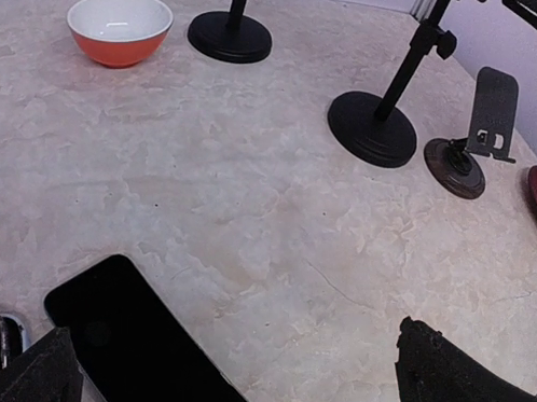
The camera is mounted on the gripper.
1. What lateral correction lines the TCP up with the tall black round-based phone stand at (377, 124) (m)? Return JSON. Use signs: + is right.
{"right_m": 0.165}
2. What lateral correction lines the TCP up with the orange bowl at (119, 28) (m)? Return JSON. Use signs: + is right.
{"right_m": -0.135}
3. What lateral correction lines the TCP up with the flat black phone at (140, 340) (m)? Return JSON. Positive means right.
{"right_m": -0.060}
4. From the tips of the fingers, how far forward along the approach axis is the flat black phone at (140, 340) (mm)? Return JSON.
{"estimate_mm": 86}
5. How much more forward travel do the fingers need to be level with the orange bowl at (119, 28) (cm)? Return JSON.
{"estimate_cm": 38.7}
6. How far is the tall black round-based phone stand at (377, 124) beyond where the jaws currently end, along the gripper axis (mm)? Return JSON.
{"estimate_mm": 325}
